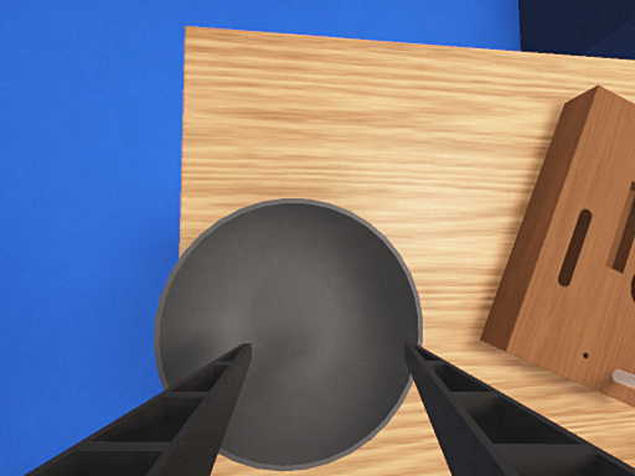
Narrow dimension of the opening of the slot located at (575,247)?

11 millimeters.

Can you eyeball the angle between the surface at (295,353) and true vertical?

89 deg.

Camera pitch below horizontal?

83 deg.

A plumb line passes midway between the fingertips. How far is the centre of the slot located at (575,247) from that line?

198 millimeters.

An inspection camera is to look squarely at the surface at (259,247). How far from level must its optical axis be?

51 deg.

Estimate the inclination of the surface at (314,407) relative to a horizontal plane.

45 deg.

